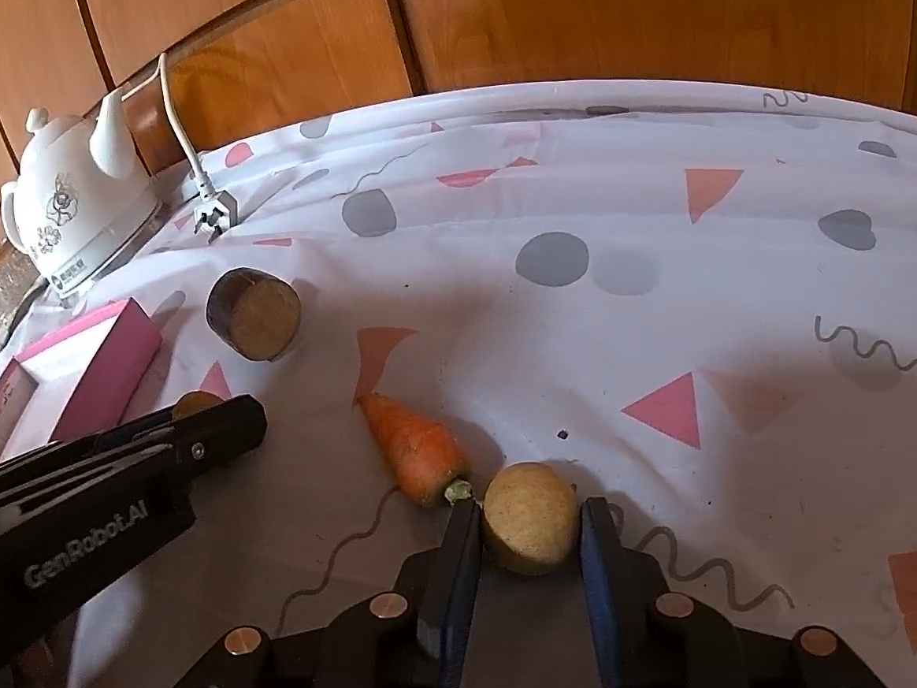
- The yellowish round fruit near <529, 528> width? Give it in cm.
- 2.3 centimetres.
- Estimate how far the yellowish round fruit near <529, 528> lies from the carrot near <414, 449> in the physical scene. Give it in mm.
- 39 millimetres.
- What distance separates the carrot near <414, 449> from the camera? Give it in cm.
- 12.7 centimetres.
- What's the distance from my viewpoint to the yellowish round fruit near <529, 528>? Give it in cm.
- 10.7 centimetres.
